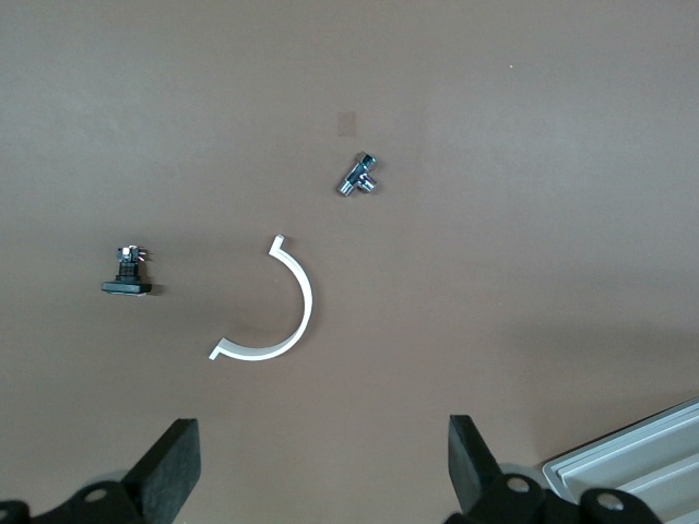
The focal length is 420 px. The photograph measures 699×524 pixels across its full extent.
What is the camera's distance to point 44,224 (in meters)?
0.553

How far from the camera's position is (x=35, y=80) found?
519 millimetres

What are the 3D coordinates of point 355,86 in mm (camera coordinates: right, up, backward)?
(3, 223, -523)

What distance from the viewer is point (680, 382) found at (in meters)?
0.601

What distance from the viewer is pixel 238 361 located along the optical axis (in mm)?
592

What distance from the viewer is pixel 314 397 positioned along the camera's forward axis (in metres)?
0.603

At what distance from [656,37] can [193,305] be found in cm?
67.8

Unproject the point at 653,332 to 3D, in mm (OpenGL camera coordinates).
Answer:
(421, -92, -586)

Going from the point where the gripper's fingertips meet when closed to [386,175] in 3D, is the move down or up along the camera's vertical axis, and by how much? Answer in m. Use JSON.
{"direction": "up", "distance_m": 0.180}

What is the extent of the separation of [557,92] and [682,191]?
0.214 metres

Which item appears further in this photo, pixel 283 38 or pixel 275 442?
pixel 275 442

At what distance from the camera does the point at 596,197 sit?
0.550 metres

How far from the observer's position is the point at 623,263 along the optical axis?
56.8 centimetres

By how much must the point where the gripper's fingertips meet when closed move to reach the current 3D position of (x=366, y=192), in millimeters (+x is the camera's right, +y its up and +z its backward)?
(28, 158, -384)

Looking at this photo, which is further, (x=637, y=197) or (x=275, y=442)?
(x=275, y=442)

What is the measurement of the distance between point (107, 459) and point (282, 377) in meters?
0.293

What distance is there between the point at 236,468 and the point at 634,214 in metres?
0.661

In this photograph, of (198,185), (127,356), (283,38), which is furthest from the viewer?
(127,356)

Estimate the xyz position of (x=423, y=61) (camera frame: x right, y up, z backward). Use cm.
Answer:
(8.6, 25.2, -51.8)

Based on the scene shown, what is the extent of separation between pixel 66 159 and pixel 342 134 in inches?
14.00

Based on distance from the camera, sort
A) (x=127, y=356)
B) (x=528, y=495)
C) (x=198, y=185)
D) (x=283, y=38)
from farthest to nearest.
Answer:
(x=127, y=356), (x=198, y=185), (x=283, y=38), (x=528, y=495)

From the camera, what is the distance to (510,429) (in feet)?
2.015

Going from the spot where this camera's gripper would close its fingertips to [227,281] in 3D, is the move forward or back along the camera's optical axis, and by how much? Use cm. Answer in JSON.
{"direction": "forward", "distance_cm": 40.5}

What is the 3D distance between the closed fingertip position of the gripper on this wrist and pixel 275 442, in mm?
503

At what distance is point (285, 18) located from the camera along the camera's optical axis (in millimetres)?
507

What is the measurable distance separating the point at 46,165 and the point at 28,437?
392 millimetres

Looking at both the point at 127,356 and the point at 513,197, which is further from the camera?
the point at 127,356
